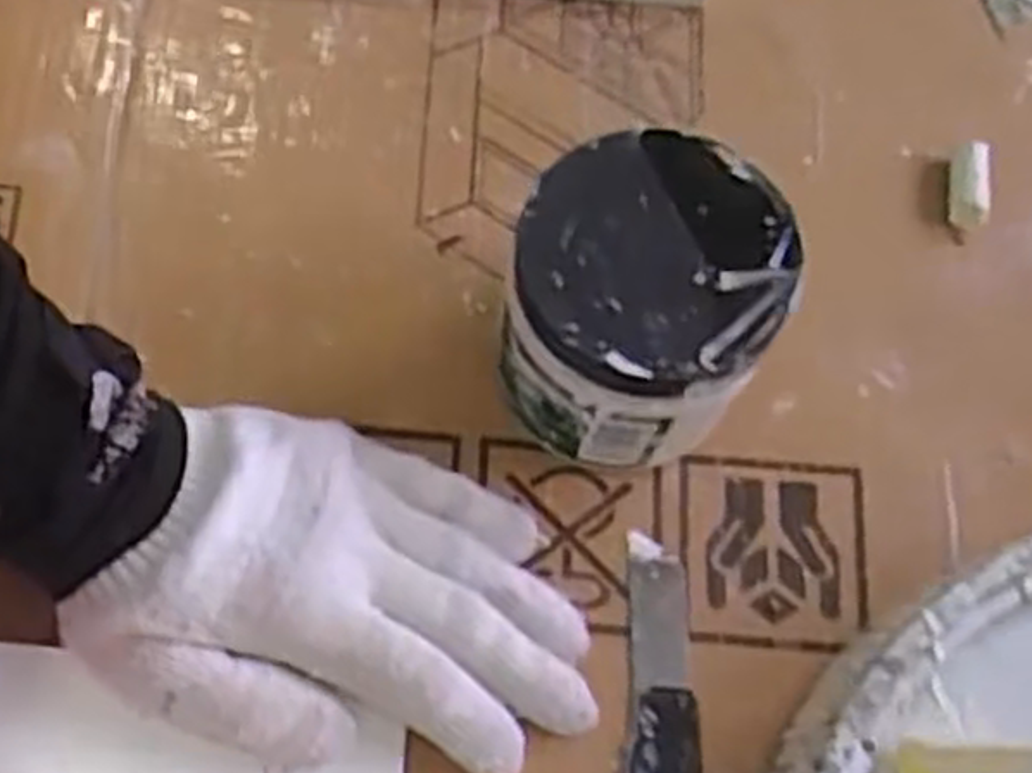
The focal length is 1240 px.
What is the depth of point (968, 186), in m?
0.435
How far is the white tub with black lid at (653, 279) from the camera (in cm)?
38.8
